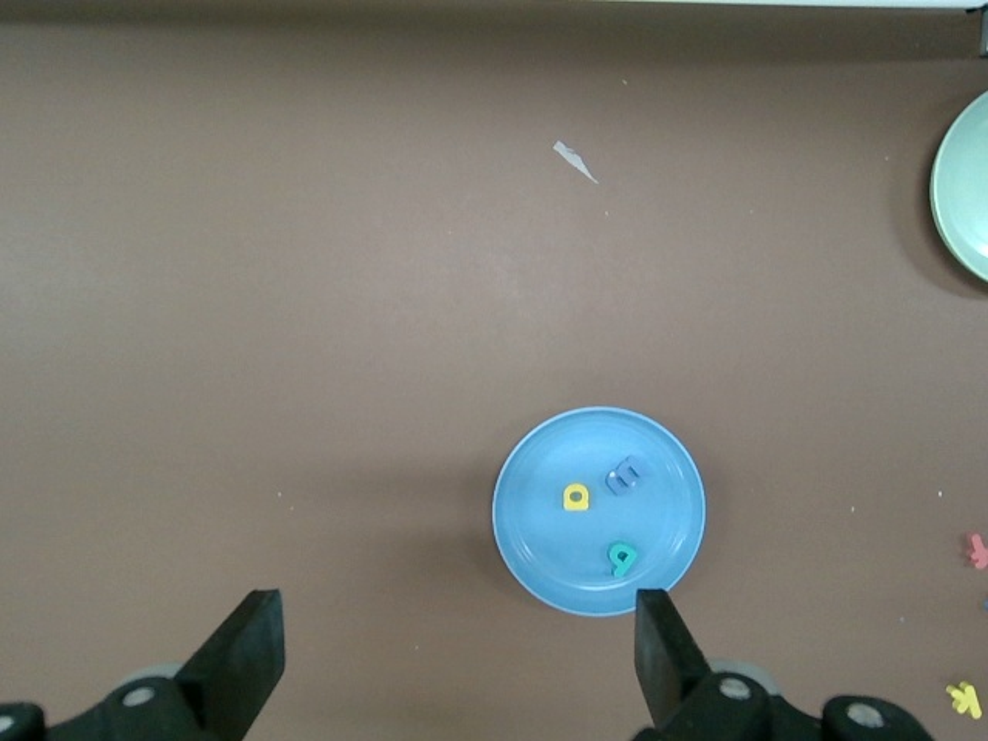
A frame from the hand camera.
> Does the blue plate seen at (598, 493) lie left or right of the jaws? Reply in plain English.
It's right for the blue plate seen at (598, 493).
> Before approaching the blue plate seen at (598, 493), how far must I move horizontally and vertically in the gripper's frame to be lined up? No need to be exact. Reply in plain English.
Move 10 centimeters right and 8 centimeters down.
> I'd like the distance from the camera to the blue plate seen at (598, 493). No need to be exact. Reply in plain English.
I'd say 57 centimeters.
